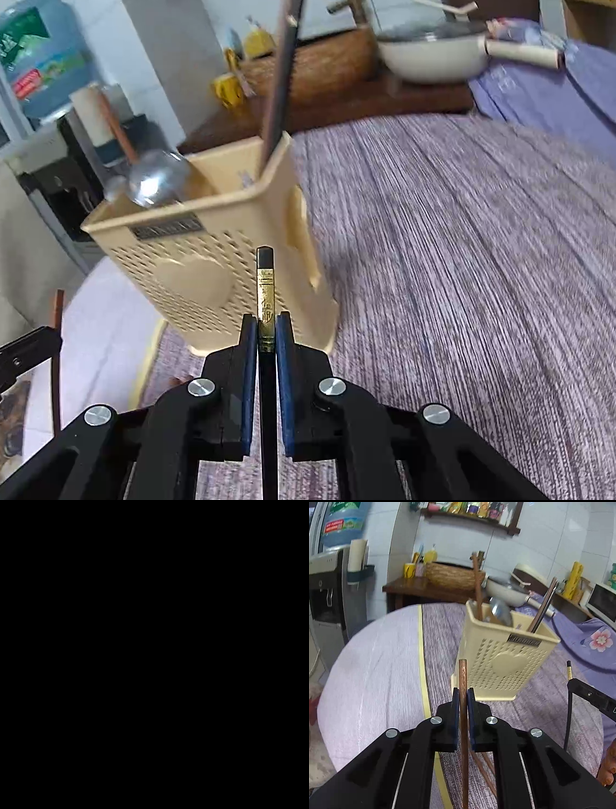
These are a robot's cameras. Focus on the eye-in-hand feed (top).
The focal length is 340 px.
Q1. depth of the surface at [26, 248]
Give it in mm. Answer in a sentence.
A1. The surface at [26, 248] appears at a camera distance of 823 millimetres.

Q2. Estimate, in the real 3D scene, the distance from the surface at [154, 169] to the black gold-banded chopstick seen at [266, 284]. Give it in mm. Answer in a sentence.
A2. Between the surface at [154, 169] and the black gold-banded chopstick seen at [266, 284], the distance is 137 millimetres.

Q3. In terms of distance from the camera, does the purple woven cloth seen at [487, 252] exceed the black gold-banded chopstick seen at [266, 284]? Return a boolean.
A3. true

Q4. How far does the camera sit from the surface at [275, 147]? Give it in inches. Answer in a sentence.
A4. Looking through the camera, the surface at [275, 147] is about 7.7 inches away.

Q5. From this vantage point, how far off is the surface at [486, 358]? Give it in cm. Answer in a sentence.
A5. The surface at [486, 358] appears at a camera distance of 20.4 centimetres.

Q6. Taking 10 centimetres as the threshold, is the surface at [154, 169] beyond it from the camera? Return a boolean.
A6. true

